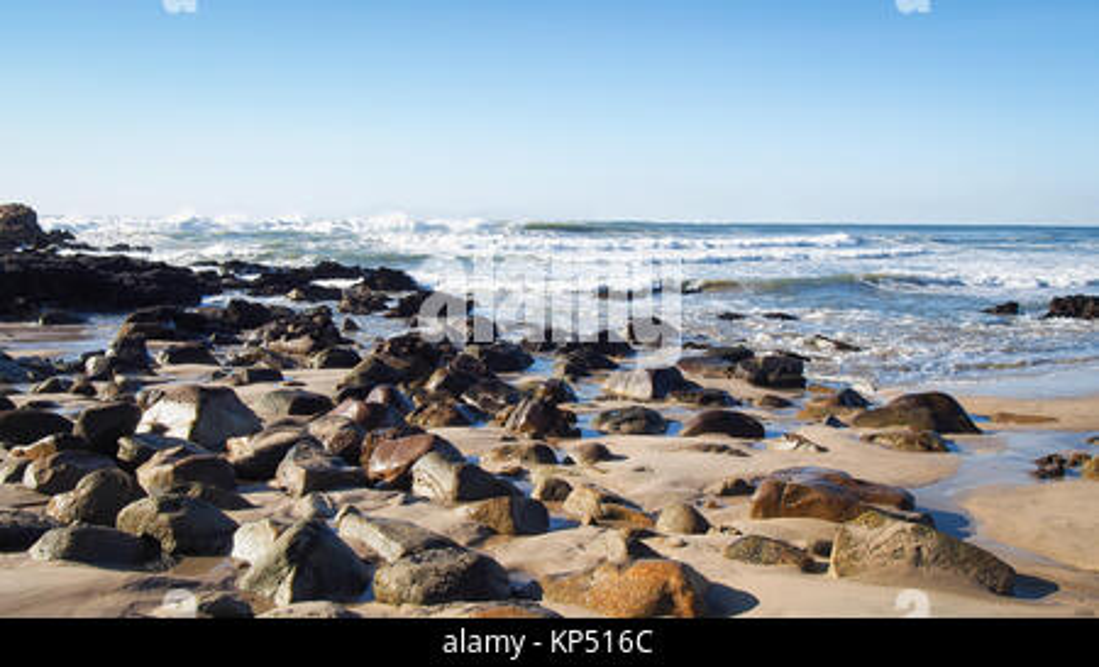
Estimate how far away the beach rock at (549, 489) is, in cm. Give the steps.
Opposite edges: (531, 489), (572, 489)
Real span ≈ 23.2 cm
Span in pixels = 572 − 531 = 41 px
Focal length ≈ 830 px
Distance = focal length × real span / span in pixels = 830 × 23.2 / 41 = 469.7 cm
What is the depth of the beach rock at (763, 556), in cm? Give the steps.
Opposite edges: (723, 548), (815, 562)
Real span ≈ 41.0 cm
Span in pixels = √((815 − 723)² + (562 − 548)²) = 93 px
Distance = focal length × real span / span in pixels = 830 × 41.0 / 93 = 365.9 cm
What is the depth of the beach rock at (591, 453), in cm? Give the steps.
Opposite edges: (573, 460), (611, 451)
Real span ≈ 26.6 cm
Span in pixels = √((611 − 573)² + (460 − 451)²) = 39 px
Distance = focal length × real span / span in pixels = 830 × 26.6 / 39 = 566.1 cm
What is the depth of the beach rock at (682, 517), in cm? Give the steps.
Opposite edges: (654, 524), (710, 524)
Real span ≈ 28.5 cm
Span in pixels = 710 − 654 = 56 px
Distance = focal length × real span / span in pixels = 830 × 28.5 / 56 = 422.4 cm
